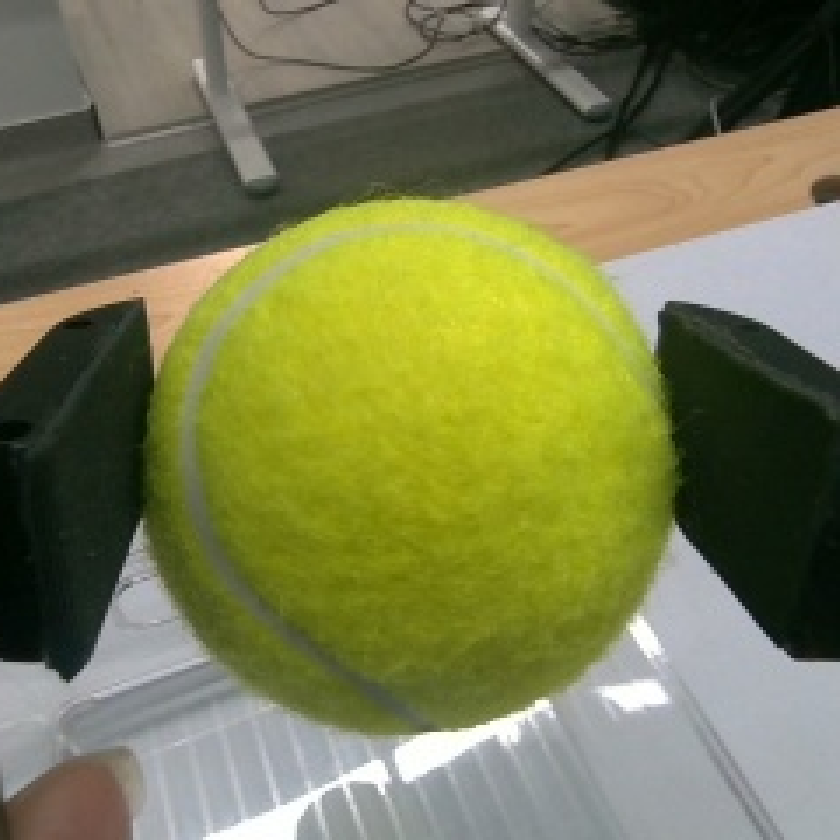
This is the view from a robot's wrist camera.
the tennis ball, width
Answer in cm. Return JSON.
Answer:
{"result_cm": 6.8}
